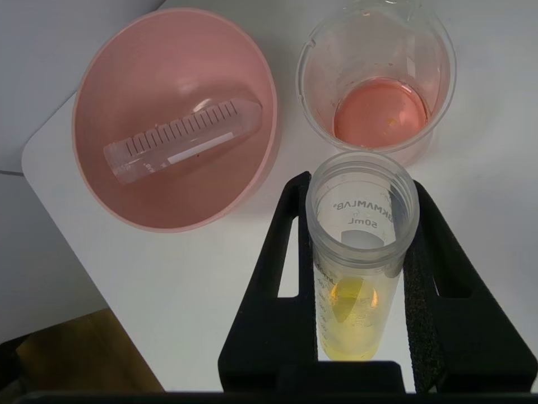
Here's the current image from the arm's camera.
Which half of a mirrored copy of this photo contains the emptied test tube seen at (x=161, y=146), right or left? right
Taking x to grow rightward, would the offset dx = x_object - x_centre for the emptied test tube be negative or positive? negative
